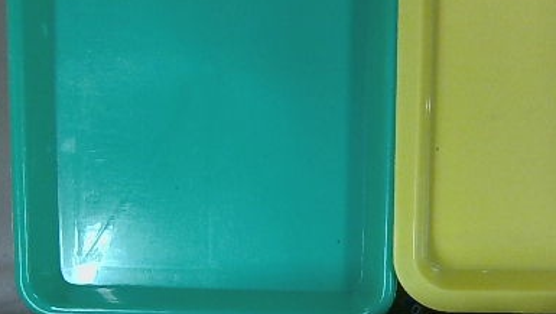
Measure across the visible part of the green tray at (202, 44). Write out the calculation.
Physical span ~ 24.9 cm
Edges: (12, 112), (393, 112)
Span in pixels = 393 - 12 = 381 px
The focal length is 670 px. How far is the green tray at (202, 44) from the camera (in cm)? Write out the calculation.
Distance = focal length * physical span / span in pixels = 670 * 24.9 / 381 = 43.8 cm
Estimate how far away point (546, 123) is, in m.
0.439
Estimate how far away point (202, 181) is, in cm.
45.6
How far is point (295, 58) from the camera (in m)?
0.443
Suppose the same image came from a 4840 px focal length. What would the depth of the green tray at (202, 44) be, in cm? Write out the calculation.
Distance = focal length * physical span / span in pixels = 4840 * 24.9 / 381 = 316.3 cm
